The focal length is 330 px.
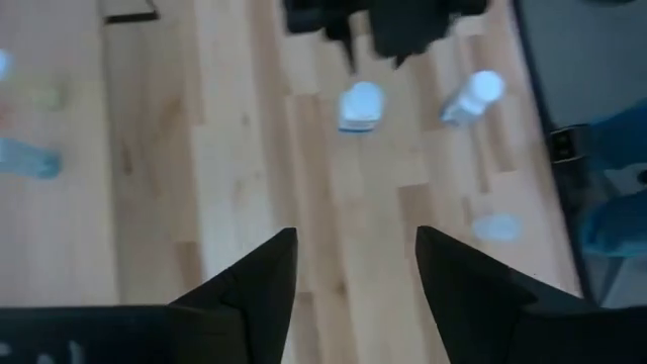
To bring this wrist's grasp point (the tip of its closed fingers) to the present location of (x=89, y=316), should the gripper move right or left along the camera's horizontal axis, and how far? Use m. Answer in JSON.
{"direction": "left", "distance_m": 0.036}

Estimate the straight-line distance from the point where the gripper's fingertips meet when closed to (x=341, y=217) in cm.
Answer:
32.6

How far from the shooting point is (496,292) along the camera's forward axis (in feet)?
0.21

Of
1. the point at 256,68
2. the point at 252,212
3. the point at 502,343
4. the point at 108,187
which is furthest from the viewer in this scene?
the point at 256,68

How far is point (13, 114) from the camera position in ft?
0.89

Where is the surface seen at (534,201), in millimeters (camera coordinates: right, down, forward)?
(297, 23, 465)

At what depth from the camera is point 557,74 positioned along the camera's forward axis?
1396 millimetres

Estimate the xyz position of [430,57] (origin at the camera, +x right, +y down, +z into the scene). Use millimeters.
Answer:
(153, -190, 481)

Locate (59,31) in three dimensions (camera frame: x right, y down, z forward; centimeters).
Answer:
(-23.6, -13.6, 28.6)

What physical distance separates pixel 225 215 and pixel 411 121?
285 mm

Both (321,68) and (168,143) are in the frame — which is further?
(321,68)

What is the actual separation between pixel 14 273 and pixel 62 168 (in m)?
0.09

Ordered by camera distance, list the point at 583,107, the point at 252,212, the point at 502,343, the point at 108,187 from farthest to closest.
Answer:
the point at 583,107 > the point at 252,212 > the point at 108,187 > the point at 502,343

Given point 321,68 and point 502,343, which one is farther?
point 321,68

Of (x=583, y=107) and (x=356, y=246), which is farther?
(x=583, y=107)

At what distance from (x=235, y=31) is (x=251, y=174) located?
8.08 inches

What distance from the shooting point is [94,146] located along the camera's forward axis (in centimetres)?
27.5

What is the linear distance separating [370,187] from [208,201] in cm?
21.3

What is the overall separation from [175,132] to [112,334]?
0.44 meters

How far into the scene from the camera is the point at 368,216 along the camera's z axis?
43.8 centimetres

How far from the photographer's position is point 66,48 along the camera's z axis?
28.5 cm

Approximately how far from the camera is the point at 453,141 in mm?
465

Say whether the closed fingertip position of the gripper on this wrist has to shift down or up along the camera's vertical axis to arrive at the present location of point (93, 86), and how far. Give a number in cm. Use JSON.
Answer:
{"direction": "up", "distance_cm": 10.6}

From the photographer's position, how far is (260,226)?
422mm

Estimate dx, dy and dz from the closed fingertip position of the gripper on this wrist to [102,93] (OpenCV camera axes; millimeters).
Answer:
(-205, -99, 173)

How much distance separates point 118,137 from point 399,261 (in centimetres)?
40.2

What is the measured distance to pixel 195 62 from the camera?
445mm
